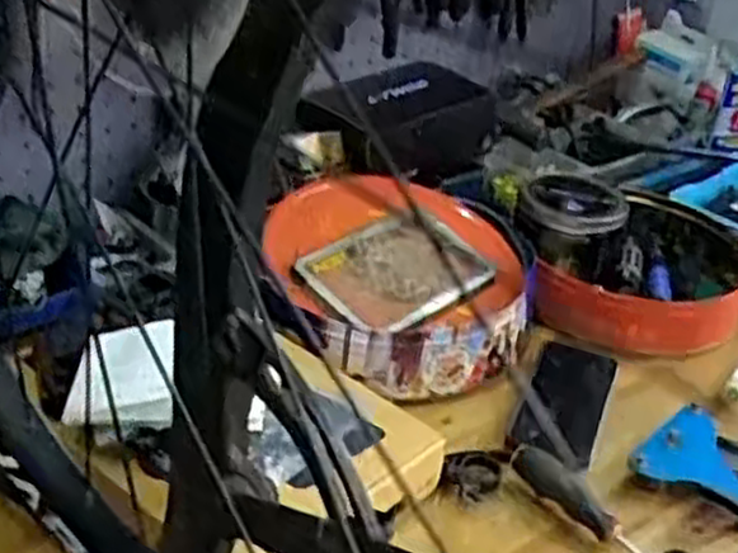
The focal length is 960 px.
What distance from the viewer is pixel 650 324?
1003 mm

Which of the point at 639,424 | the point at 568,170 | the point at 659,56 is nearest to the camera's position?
the point at 639,424

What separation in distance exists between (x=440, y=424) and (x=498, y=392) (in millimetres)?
70

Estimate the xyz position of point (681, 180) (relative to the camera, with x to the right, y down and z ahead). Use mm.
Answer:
(440, -135, 1336)

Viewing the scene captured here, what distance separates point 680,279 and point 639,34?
569 mm

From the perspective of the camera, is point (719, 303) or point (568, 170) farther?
point (568, 170)

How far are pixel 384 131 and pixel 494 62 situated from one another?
0.277m

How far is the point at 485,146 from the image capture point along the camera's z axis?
4.010 feet

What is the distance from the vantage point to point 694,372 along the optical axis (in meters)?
1.001

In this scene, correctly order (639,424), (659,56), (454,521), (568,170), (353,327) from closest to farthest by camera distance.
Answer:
1. (454,521)
2. (353,327)
3. (639,424)
4. (568,170)
5. (659,56)

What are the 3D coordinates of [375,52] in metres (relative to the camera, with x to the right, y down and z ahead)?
(0.008, -0.276, 1.180)

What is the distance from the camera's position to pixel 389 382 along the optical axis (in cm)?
89.2

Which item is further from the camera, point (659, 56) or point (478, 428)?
point (659, 56)

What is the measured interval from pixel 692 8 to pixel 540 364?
0.845 meters

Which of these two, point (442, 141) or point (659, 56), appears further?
point (659, 56)

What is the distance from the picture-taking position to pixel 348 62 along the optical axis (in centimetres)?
117.5

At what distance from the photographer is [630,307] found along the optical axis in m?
0.998

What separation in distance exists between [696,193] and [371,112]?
18.82 inches

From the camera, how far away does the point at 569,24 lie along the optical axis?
54.52 inches

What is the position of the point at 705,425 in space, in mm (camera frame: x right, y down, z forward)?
(308, 137, 868)

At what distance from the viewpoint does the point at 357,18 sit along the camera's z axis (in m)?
1.132

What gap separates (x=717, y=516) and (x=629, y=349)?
0.239m

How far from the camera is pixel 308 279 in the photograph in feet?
2.978
